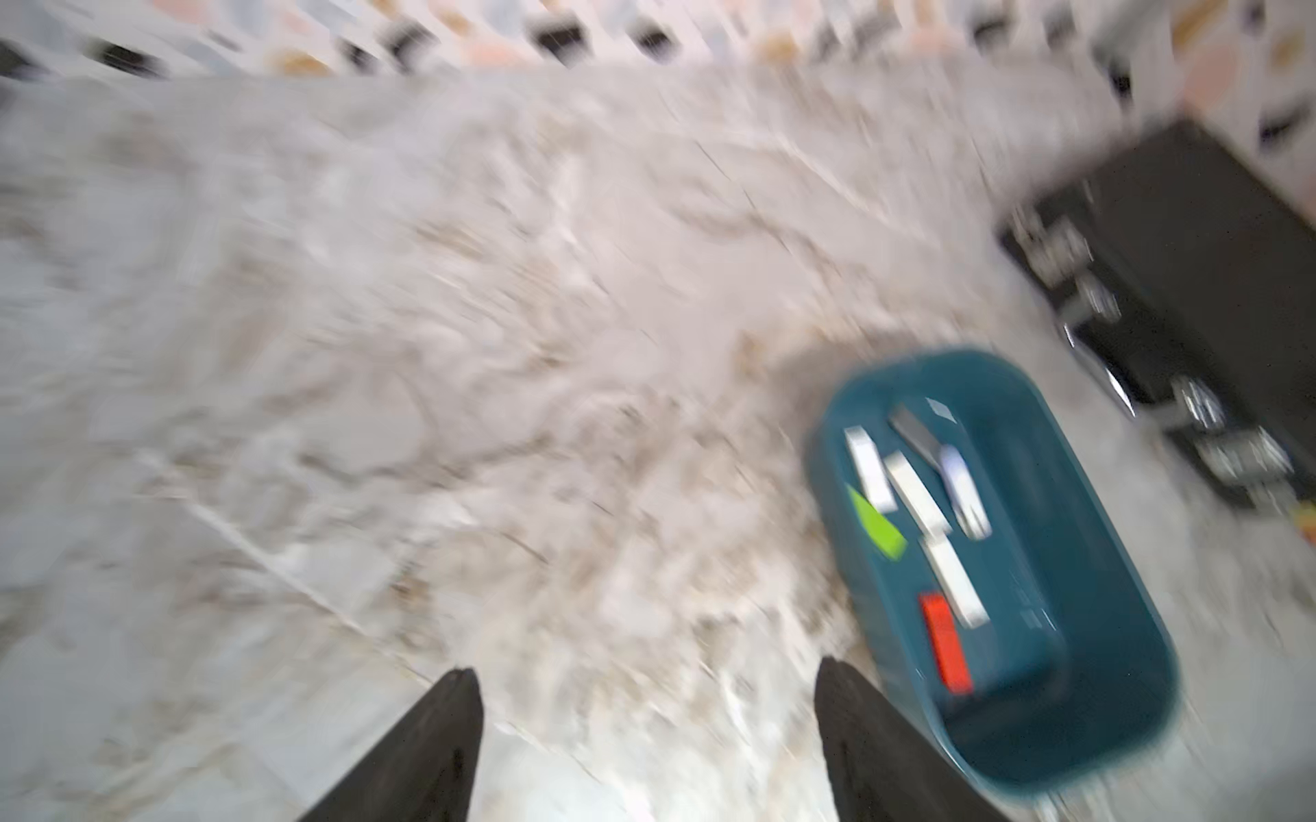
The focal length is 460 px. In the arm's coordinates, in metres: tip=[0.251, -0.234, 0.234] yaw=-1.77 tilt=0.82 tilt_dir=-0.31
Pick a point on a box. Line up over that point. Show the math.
Box: pixel (1054, 535)
Where the gripper would land: (613, 628)
Offset right in the picture ≈ 0.293 m
Offset up in the picture ≈ 0.053 m
Picture right, in the arm's axes = (cos(yaw), sin(yaw)) = (cos(-1.77), sin(-1.77)) = (-0.198, -0.980)
Picture up, in the arm's axes = (-sin(yaw), cos(yaw)) = (0.980, -0.198)
Move = offset right * picture right + offset up * picture up = 0.293 * (-0.198, -0.980) + 0.053 * (0.980, -0.198) = (-0.006, -0.298) m
New position = tip + move = (0.251, -0.234) + (-0.006, -0.298) = (0.245, -0.532) m
Length of the move = sqrt((-0.006)^2 + (-0.298)^2) = 0.298 m
Lined up before the move (within 0.02 m)? 0.298 >= 0.02, so no
